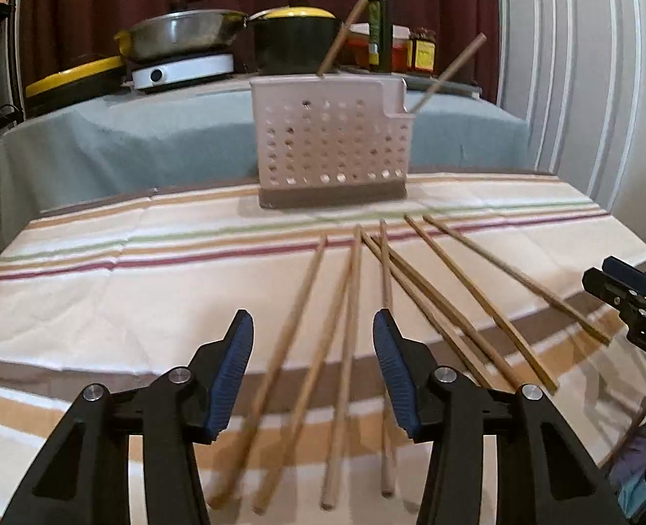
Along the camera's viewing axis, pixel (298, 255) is 10.9 in out.
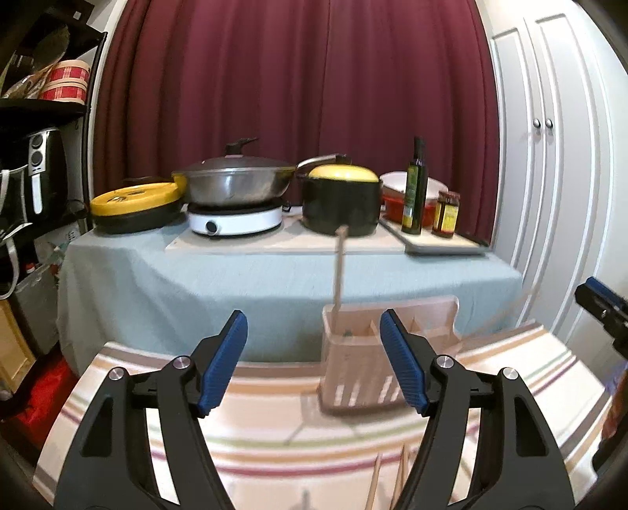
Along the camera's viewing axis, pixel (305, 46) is 28.3 in out.
